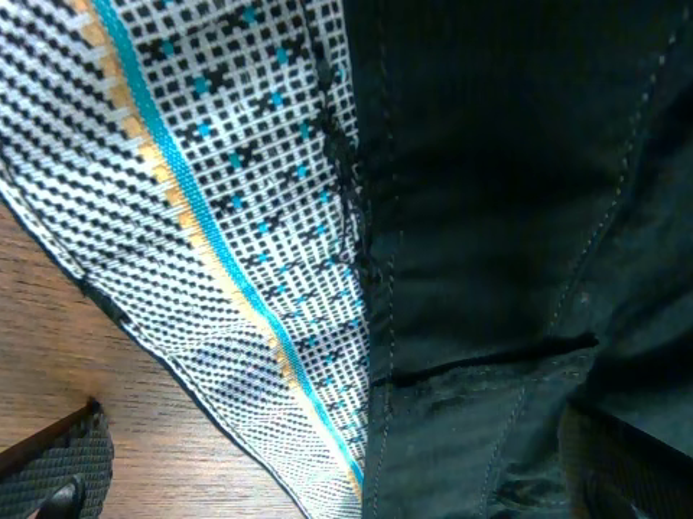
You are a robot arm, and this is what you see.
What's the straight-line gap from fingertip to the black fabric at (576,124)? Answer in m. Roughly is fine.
0.07

